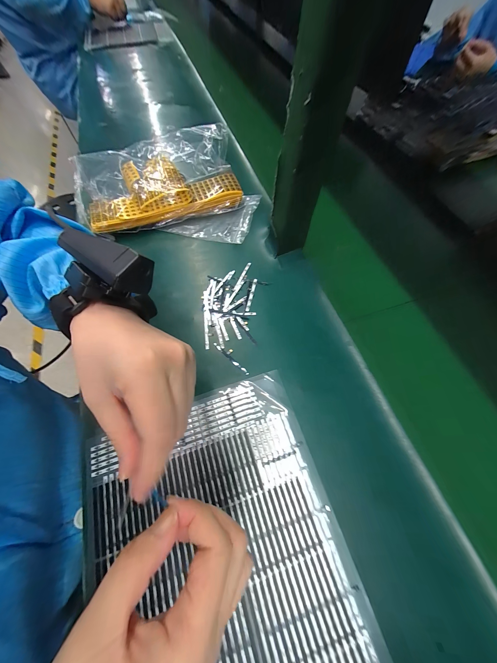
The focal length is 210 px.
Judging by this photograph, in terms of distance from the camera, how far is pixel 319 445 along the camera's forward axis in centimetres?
24.5

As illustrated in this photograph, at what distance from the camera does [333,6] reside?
0.480ft

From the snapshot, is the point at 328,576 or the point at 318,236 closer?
the point at 328,576

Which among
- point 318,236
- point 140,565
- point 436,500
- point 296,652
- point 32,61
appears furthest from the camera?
point 32,61

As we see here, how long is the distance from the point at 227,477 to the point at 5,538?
174 millimetres

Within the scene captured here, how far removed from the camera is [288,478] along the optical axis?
0.763 feet

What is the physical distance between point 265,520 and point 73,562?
189mm

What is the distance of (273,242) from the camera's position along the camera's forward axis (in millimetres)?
360

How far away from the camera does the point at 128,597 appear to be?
0.346ft

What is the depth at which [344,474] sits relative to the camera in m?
0.233

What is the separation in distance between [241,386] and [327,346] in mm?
125

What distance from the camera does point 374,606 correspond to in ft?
0.643

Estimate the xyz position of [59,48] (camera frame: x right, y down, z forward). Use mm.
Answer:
(-821, -1229, 932)

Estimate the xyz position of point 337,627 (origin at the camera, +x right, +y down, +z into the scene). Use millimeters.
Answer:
(78, 260, 189)

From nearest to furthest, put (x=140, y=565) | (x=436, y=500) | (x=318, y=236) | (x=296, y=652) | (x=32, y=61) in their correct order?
(x=140, y=565) → (x=296, y=652) → (x=436, y=500) → (x=318, y=236) → (x=32, y=61)

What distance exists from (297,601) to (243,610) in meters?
0.049

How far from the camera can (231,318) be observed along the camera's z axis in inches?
12.31

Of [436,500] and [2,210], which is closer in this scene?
[2,210]

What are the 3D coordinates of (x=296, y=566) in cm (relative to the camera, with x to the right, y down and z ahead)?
(4.5, 22.3, 20.4)

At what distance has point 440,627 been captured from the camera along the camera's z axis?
0.189 metres

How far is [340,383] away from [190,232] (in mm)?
349

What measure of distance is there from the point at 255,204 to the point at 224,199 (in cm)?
5.9

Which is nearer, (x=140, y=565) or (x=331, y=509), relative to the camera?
(x=140, y=565)
